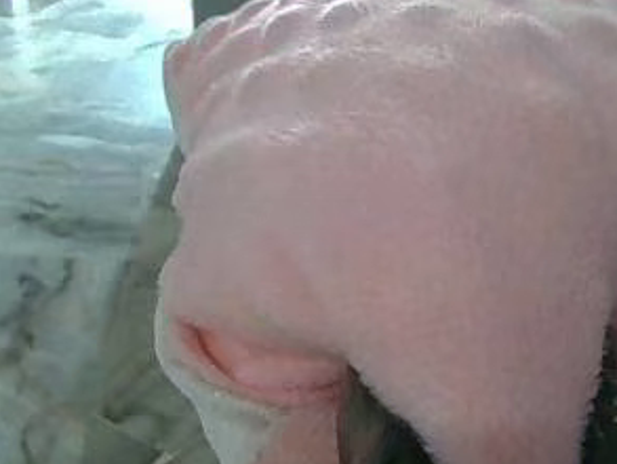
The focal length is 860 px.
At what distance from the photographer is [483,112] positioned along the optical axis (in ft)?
0.282

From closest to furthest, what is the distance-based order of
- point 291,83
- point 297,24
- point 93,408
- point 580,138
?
point 580,138
point 291,83
point 297,24
point 93,408

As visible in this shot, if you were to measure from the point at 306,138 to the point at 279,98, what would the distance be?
1.9 centimetres

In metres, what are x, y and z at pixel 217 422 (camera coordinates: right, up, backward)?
(-0.012, -0.025, -0.112)

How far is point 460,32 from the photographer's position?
10.9cm

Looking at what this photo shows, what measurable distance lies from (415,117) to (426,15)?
3.8 cm

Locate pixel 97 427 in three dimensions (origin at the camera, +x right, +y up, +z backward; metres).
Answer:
(-0.220, -0.209, -0.934)

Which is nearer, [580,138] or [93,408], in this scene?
[580,138]

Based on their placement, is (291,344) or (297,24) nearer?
(291,344)

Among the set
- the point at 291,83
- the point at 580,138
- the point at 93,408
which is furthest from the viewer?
the point at 93,408

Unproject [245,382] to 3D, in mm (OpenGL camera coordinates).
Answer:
(-8, -19, -106)

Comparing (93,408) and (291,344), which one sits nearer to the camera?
(291,344)

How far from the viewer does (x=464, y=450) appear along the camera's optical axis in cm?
6.2

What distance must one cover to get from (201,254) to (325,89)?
0.024 meters

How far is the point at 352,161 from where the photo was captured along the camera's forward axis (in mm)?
85

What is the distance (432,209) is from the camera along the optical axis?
0.250ft

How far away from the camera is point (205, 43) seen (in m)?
0.165

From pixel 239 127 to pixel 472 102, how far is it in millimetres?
34

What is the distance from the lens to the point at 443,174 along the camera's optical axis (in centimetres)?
7.8

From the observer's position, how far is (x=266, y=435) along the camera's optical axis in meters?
0.100

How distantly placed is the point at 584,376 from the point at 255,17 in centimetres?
10.7

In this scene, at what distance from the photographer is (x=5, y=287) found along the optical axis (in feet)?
3.752

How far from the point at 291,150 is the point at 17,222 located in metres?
1.265
